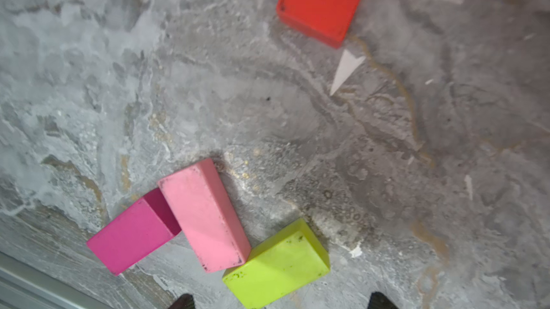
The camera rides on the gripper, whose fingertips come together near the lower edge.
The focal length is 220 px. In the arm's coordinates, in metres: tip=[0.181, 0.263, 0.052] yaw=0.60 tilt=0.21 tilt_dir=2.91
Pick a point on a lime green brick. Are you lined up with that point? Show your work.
Lime green brick: at (287, 262)
Where the gripper would land: (291, 264)
Gap right in the image ≈ -0.002 m
Gap up in the image ≈ 0.002 m
Image right, in the arm's axes = (cos(yaw), sin(yaw)) = (cos(0.60), sin(0.60)) = (0.825, 0.565)
Image up, in the arm's axes = (-sin(yaw), cos(yaw)) = (-0.565, 0.825)
Move = gap right × image right + gap up × image up = -0.002 × (0.825, 0.565) + 0.002 × (-0.565, 0.825) = (-0.003, 0.001) m
Goal = tip + move = (0.181, 0.263) + (-0.003, 0.001) = (0.178, 0.264) m
Length of the move = √((-0.003)² + 0.001²) = 0.003 m
Lined up (within 0.02 m)? 0.003 < 0.02, so yes
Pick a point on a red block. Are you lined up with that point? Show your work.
Red block: at (320, 15)
Where the gripper would land: (291, 264)
Gap right in the image ≈ 0.009 m
Gap up in the image ≈ 0.110 m
Image right, in the arm's axes = (cos(yaw), sin(yaw)) = (cos(0.60), sin(0.60)) = (0.825, 0.565)
Image up, in the arm's axes = (-sin(yaw), cos(yaw)) = (-0.565, 0.825)
Move = gap right × image right + gap up × image up = 0.009 × (0.825, 0.565) + 0.110 × (-0.565, 0.825) = (-0.055, 0.096) m
Goal = tip + move = (0.181, 0.263) + (-0.055, 0.096) = (0.126, 0.359) m
Length of the move = √((-0.055)² + 0.096²) = 0.111 m
Lined up (within 0.02 m)? 0.111 ≥ 0.02, so no
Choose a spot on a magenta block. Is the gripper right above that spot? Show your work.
Magenta block: at (144, 227)
Where the gripper would land: (291, 264)
Gap right in the image ≈ -0.088 m
Gap up in the image ≈ 0.014 m
Image right, in the arm's axes = (cos(yaw), sin(yaw)) = (cos(0.60), sin(0.60)) = (0.825, 0.565)
Image up, in the arm's axes = (-sin(yaw), cos(yaw)) = (-0.565, 0.825)
Move = gap right × image right + gap up × image up = -0.088 × (0.825, 0.565) + 0.014 × (-0.565, 0.825) = (-0.081, -0.038) m
Goal = tip + move = (0.181, 0.263) + (-0.081, -0.038) = (0.100, 0.225) m
Length of the move = √((-0.081)² + (-0.038)²) = 0.089 m
Lined up (within 0.02 m)? 0.089 ≥ 0.02, so no
